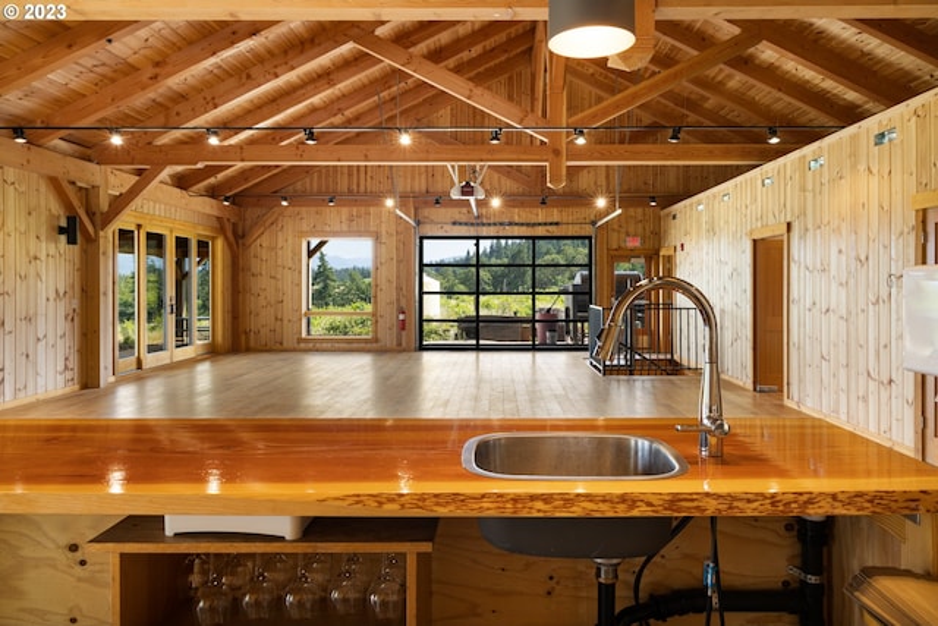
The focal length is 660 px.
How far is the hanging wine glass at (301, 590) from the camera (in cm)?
183.4
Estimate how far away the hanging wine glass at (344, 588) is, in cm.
182.9
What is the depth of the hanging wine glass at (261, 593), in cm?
184.0
